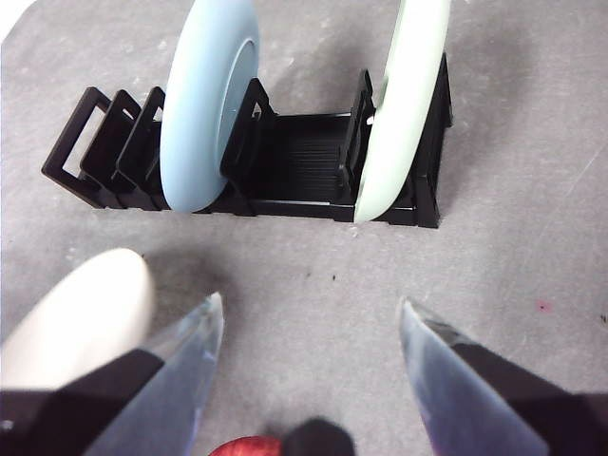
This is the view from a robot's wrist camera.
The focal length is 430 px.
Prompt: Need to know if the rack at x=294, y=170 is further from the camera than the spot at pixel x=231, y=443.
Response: yes

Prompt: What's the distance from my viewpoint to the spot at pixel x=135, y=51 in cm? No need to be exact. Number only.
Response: 64

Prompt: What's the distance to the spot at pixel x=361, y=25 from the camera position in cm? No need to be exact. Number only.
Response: 50

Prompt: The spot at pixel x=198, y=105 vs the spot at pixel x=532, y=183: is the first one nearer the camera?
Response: yes

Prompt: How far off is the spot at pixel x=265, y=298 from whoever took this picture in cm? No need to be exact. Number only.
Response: 38

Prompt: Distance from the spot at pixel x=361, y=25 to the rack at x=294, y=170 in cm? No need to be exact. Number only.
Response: 21

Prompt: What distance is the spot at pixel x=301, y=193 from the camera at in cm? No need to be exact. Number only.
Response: 42

